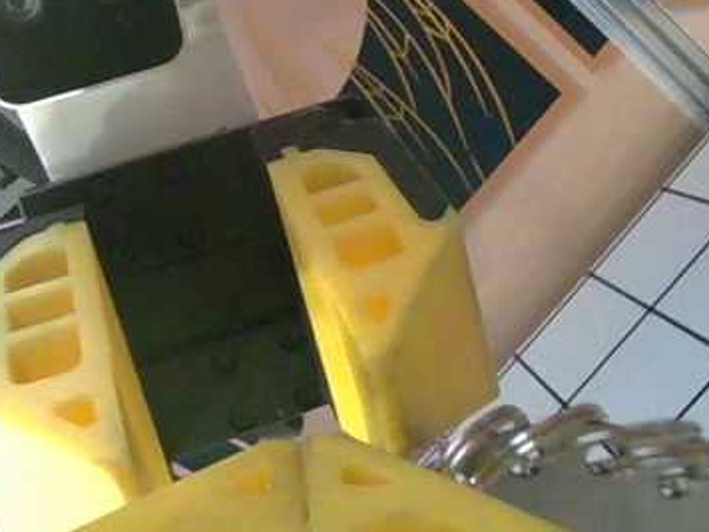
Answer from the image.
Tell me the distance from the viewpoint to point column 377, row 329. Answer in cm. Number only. 11.1
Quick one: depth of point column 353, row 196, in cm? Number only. 14.1
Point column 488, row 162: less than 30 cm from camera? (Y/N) N
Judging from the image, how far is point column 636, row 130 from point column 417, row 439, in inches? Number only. 28.8
